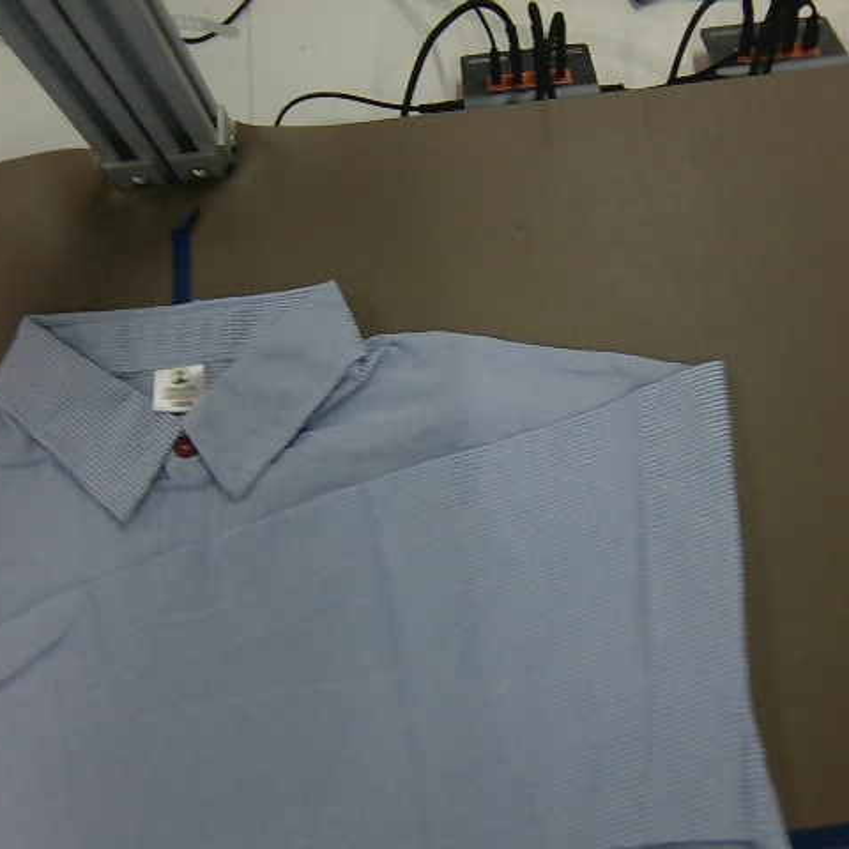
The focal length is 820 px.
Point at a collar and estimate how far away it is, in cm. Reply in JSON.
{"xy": [289, 345], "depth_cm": 43.2}
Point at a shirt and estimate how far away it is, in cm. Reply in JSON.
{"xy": [407, 593], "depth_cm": 39.5}
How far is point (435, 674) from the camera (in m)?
0.383
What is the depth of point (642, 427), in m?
0.415
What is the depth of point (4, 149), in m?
0.590
